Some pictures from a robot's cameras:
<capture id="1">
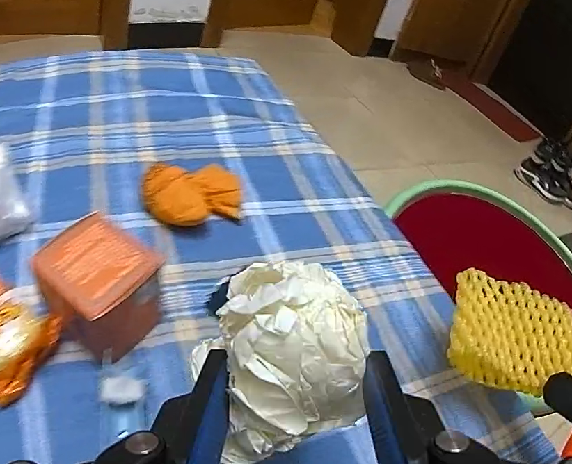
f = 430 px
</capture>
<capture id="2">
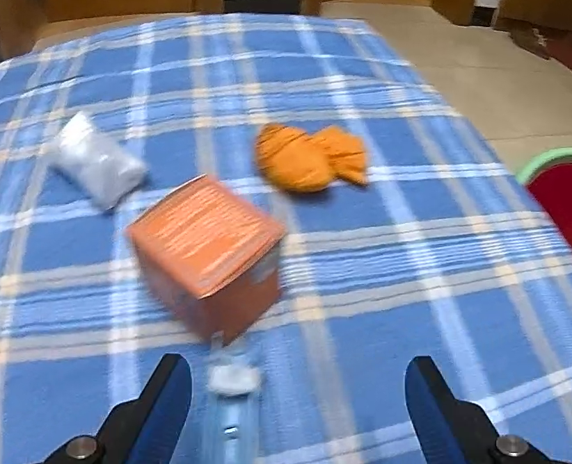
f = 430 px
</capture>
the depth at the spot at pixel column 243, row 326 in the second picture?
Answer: About 18.0cm
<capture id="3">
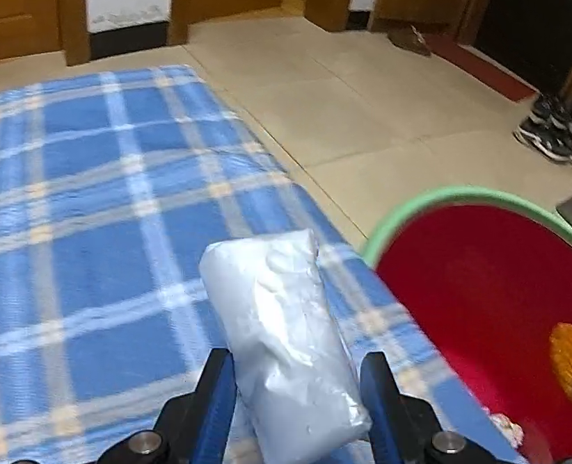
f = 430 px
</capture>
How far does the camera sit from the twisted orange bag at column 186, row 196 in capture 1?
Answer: About 25.4cm
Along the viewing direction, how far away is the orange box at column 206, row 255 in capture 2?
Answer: About 15.4cm
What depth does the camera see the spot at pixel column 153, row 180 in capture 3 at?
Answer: About 26.0cm
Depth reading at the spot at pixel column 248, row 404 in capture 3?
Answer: About 11.5cm
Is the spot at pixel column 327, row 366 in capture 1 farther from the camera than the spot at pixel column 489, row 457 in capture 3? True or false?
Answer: True
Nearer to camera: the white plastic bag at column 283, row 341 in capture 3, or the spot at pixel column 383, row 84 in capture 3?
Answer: The white plastic bag at column 283, row 341 in capture 3
